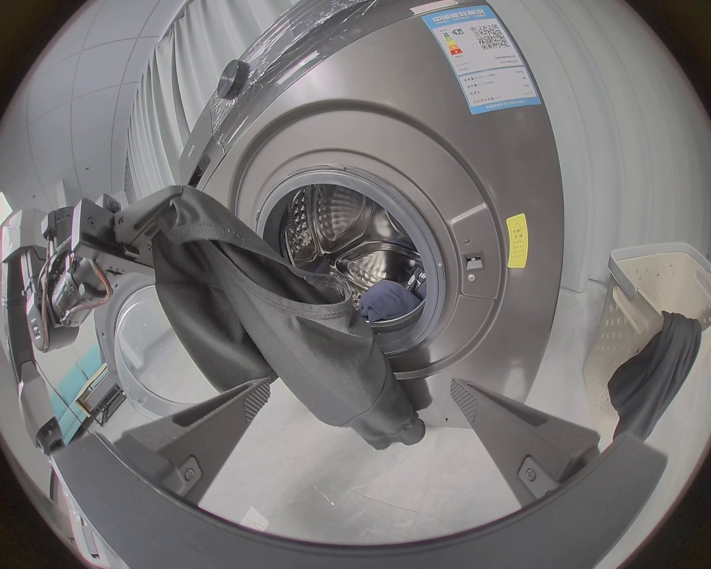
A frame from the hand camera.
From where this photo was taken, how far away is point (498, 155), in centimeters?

Approximately 11.9 cm

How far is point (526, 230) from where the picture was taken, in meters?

Approximately 0.138 m

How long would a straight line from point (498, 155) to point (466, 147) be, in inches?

Approximately 1.1 in

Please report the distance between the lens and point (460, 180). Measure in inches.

Approximately 5.8 in

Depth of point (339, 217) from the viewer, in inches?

Approximately 22.0 in

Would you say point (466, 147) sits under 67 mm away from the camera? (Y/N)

N

